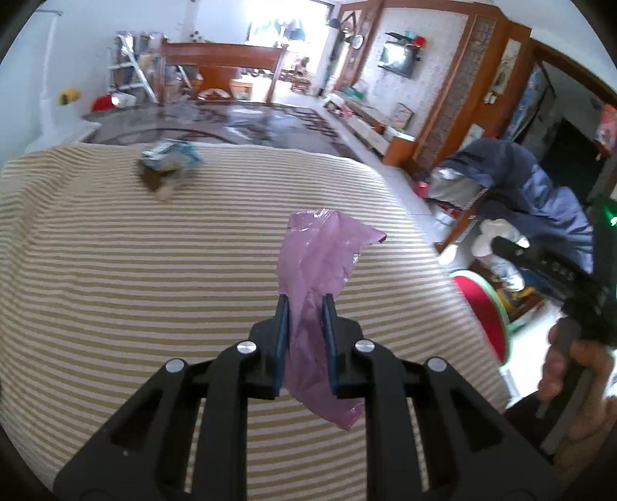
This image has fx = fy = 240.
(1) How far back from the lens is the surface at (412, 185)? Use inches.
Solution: About 90.8 in from the camera.
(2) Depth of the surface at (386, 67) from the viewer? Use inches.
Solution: Roughly 100.1 in.
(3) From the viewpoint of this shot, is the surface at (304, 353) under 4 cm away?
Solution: no
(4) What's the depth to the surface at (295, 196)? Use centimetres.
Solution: That's 32.4 cm.
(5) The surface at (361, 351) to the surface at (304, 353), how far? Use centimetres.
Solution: 3.7 cm or so.
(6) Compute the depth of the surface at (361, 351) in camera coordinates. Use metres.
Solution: Estimated at 0.074 m.
